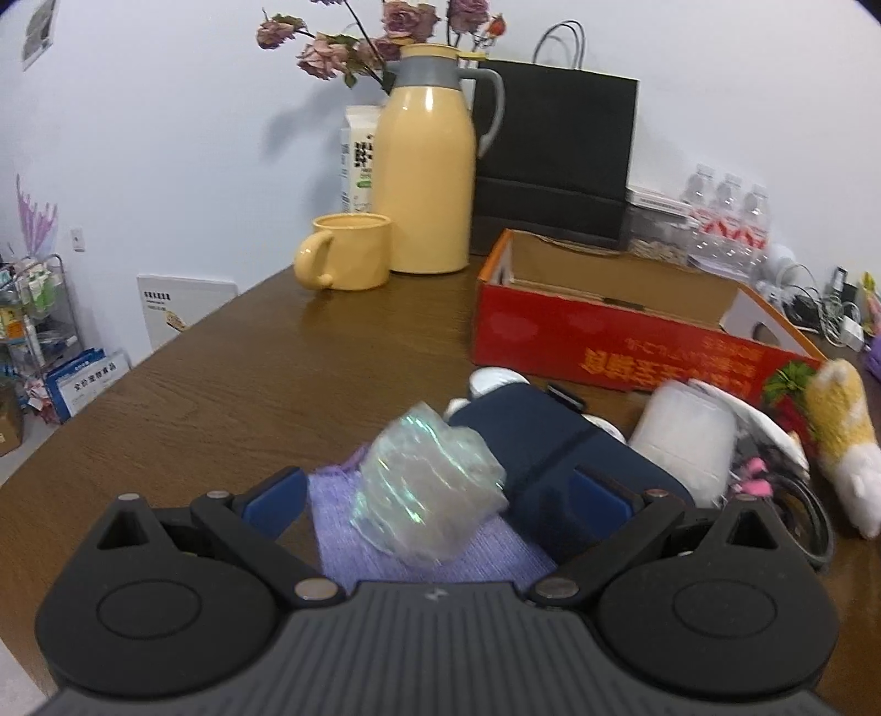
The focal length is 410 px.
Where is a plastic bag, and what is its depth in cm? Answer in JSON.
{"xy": [433, 481], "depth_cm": 15.3}
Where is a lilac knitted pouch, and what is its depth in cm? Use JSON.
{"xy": [496, 555], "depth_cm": 17.6}
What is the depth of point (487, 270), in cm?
32.1
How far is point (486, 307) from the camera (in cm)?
30.4
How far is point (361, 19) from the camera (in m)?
0.572
